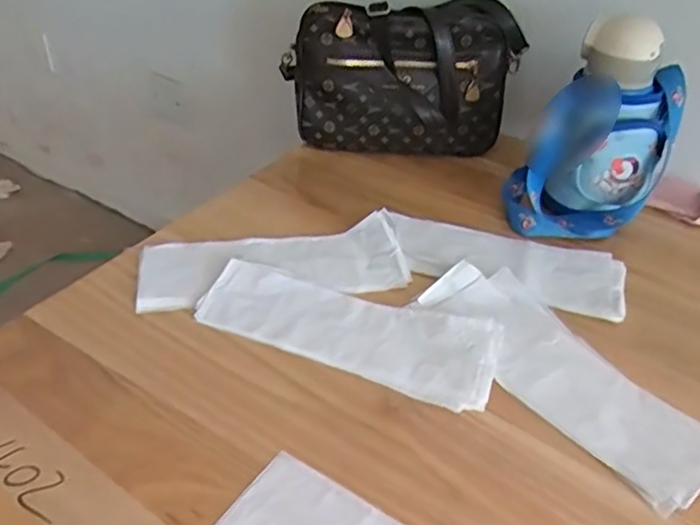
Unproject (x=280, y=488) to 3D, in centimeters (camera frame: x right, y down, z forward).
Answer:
(-4.8, 15.7, 45.1)

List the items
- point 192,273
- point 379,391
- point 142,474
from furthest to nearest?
point 192,273, point 379,391, point 142,474

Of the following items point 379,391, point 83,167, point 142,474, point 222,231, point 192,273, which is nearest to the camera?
point 142,474

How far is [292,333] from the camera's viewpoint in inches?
22.18

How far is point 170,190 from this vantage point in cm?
145.8

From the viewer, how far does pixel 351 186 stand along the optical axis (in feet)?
2.530

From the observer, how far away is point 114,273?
0.611 metres

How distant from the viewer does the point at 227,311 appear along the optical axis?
57.6 cm

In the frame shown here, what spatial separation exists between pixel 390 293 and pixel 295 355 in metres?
0.113

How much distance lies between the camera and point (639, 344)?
0.580 meters

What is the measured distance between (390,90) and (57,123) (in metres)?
1.034

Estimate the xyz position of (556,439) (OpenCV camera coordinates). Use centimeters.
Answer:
(15.6, 13.4, 49.3)

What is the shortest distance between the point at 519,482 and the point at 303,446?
15.8 centimetres

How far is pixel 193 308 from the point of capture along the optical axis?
1.898 ft

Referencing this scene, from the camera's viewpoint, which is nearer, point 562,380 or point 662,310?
point 562,380

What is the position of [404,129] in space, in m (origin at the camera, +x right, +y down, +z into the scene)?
(0.066, -0.160, 0.782)

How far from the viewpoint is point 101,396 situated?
516 mm

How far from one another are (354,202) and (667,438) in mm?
406

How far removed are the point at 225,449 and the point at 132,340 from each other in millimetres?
143

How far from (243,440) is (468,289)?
0.252 m

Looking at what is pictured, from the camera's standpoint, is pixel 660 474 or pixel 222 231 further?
pixel 222 231

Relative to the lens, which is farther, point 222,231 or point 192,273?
point 222,231

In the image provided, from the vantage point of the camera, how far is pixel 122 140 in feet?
4.675
